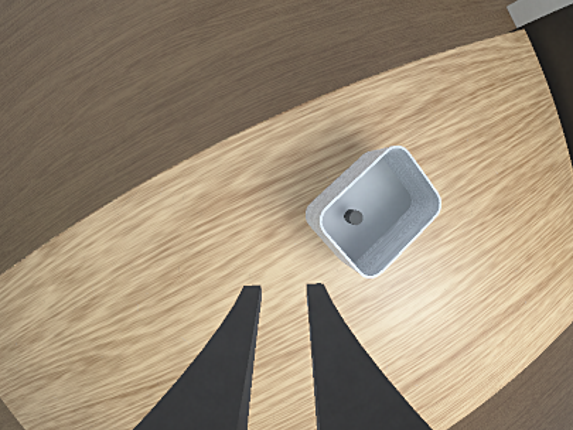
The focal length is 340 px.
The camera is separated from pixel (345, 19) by 104.2 centimetres.
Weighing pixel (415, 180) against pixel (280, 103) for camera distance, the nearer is pixel (415, 180).
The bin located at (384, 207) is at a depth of 44.8 centimetres.
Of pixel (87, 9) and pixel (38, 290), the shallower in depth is pixel (38, 290).
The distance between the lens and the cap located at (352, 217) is 41.9 centimetres.
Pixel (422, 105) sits 44.7 centimetres from the camera.
